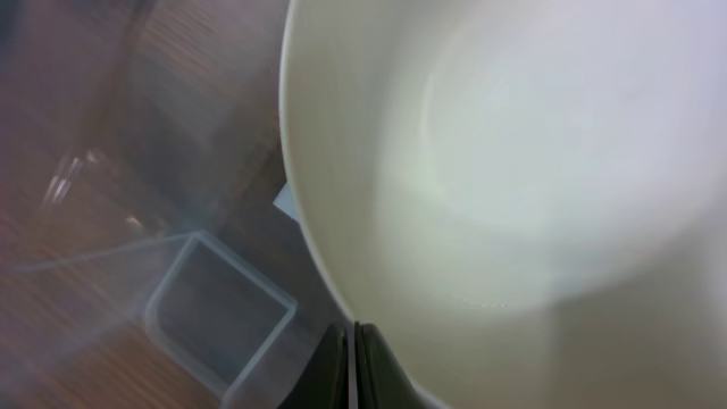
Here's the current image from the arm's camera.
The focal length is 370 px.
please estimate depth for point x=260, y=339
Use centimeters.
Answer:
20.8 cm
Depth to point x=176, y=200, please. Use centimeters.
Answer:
20.1 cm
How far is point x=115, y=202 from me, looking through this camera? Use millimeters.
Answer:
207 mm
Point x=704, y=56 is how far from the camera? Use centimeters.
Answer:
13.3 cm
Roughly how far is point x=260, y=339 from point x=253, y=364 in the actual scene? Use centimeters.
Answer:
1.7 cm
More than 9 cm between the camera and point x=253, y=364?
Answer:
yep
